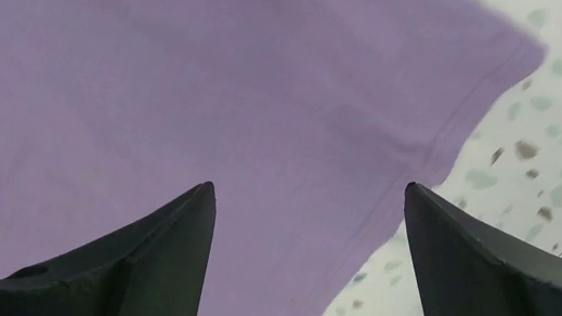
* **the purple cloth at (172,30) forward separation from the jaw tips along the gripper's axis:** 118 millimetres
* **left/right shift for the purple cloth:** 78 millimetres left
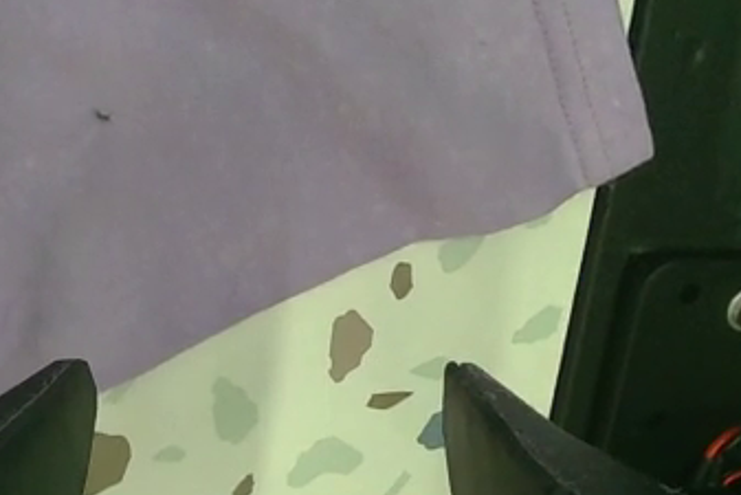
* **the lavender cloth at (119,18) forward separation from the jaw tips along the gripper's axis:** 79 millimetres
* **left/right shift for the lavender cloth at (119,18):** 33 millimetres left
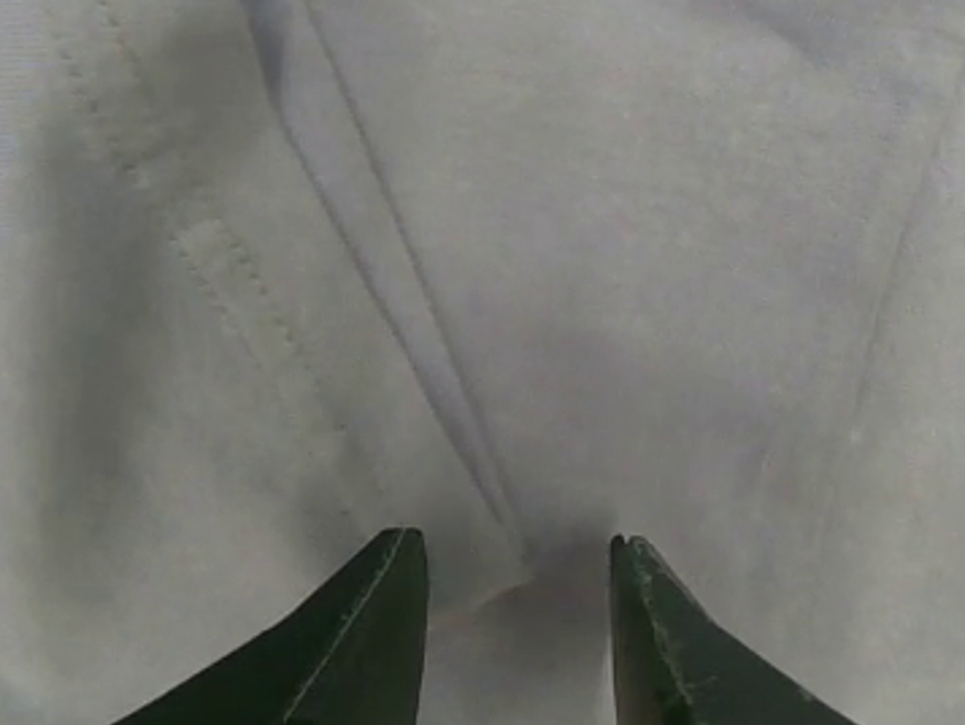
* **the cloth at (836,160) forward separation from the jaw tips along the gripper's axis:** 42 millimetres
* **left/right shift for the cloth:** 46 millimetres right
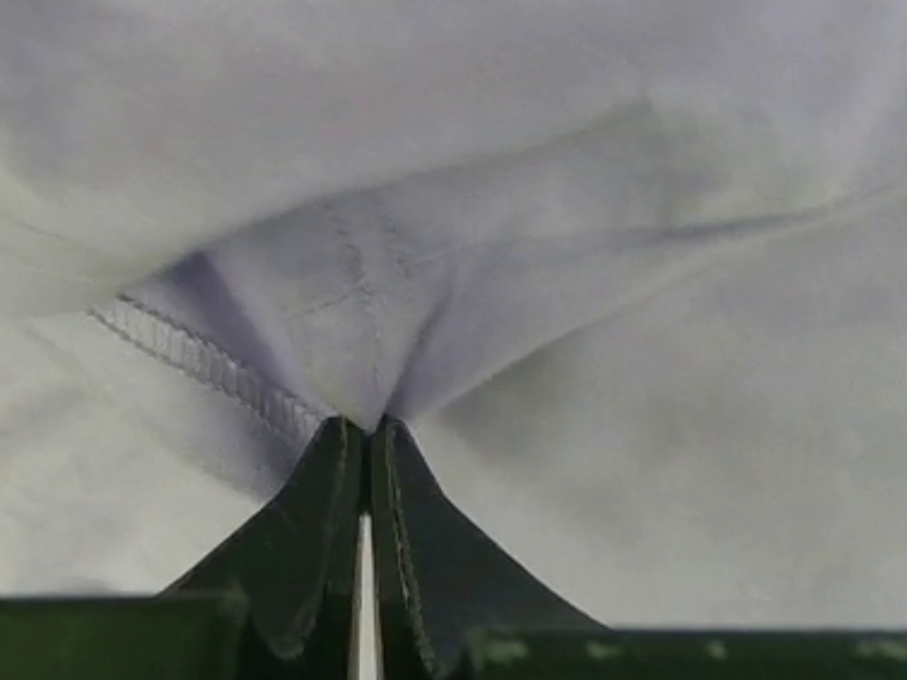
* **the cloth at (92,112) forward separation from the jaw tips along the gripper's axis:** 46 millimetres
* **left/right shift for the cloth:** 46 millimetres left
